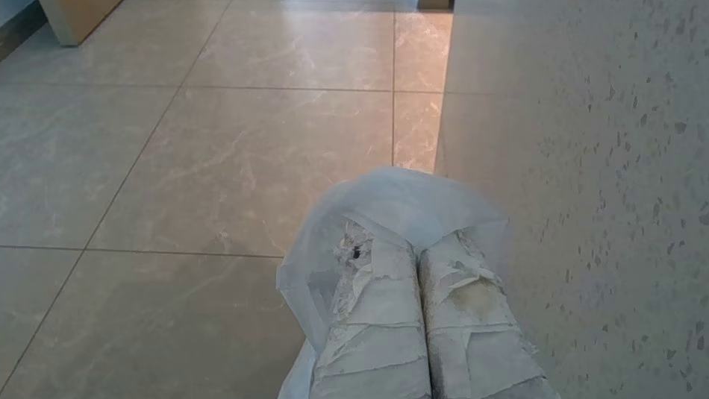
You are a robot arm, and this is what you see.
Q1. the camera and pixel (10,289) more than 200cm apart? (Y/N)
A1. N

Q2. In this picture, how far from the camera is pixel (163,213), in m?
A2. About 1.077m.

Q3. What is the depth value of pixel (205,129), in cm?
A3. It's about 130.8cm away.

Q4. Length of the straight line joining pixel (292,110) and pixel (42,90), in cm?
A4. I'd say 75.2cm.

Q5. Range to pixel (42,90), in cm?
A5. That's 145.2cm.

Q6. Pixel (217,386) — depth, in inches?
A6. Close to 31.0in.

